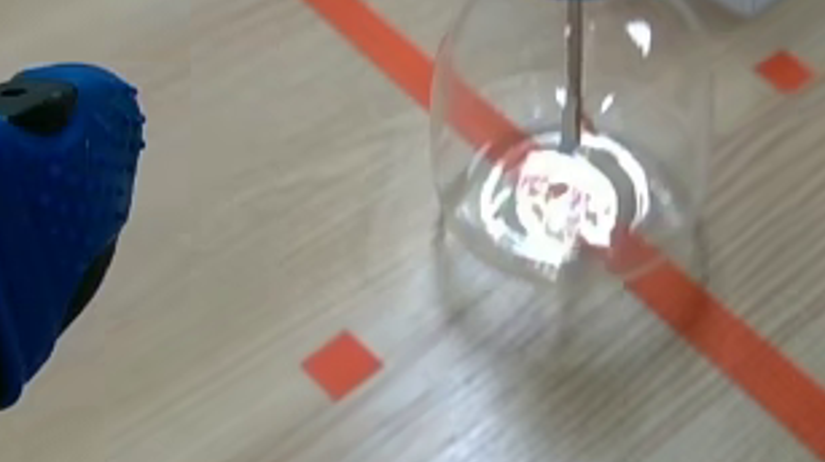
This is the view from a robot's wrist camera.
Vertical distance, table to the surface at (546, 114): 78 mm
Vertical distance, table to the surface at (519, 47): 91 mm
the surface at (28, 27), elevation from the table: 0 mm
